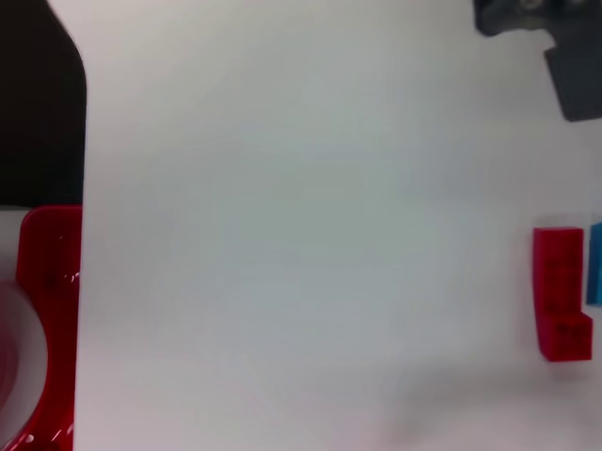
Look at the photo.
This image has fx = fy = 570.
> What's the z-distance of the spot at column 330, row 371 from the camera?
22.0 cm
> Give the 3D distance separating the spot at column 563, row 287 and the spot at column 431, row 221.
5.4 cm
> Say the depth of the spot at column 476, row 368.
21.9 cm
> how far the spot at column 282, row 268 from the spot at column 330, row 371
4.4 cm
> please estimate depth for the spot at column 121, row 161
23.9 cm
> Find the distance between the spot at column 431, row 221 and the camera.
23.0 cm
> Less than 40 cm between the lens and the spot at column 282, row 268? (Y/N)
Y
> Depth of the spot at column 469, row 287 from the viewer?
22.5 cm
